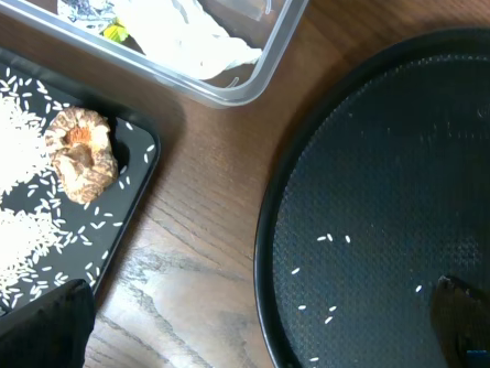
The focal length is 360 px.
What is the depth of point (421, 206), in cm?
28.8
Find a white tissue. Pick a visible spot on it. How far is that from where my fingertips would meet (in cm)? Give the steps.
Where the fingertips would meet: at (260, 296), depth ≈ 9.5 cm
White tissue: at (186, 43), depth ≈ 24.5 cm
Ahead = object depth − fingertip depth = 24.5 − 9.5 = 15.0 cm
Right of the fingertips ≈ -5.2 cm
Down from the fingertips ≈ -12.1 cm
Total distance = √(ahead² + right² + down²) = √(15.0² + (-5.2)² + (-12.1)²) = 20.0 cm
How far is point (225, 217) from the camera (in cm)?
27.3
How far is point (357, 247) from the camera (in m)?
0.282
